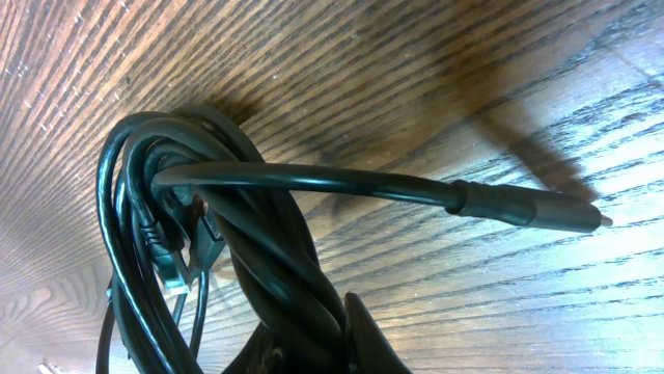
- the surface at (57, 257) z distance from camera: 25 centimetres
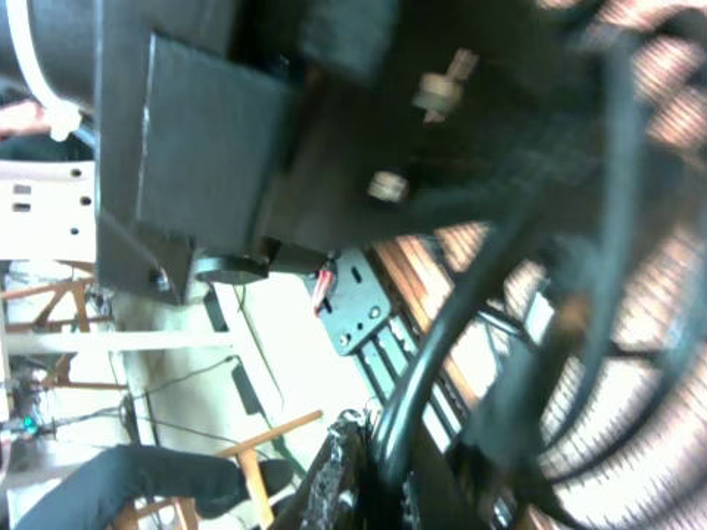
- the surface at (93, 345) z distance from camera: 153 centimetres
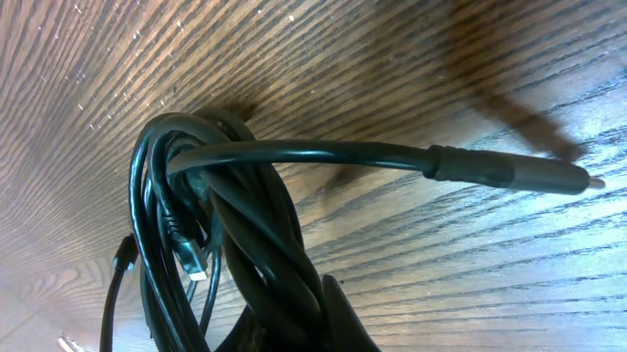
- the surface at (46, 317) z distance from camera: 63 centimetres
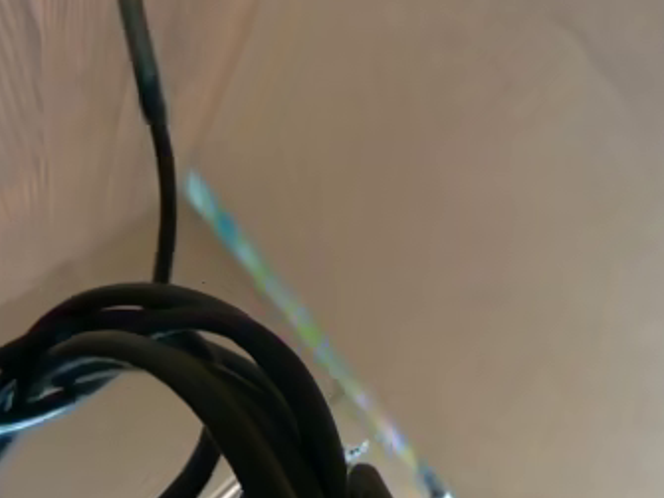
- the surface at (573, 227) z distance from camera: 57 centimetres
